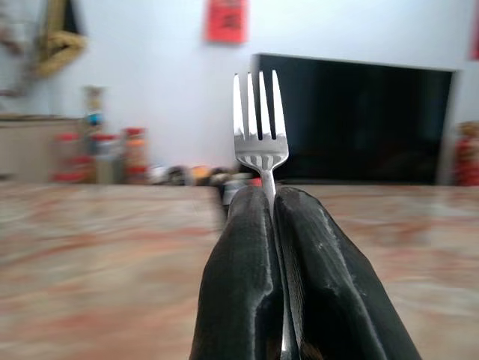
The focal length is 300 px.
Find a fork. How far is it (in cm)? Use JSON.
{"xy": [262, 155], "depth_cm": 12.3}
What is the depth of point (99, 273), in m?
0.40
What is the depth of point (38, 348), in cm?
26.4
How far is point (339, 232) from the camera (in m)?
0.07
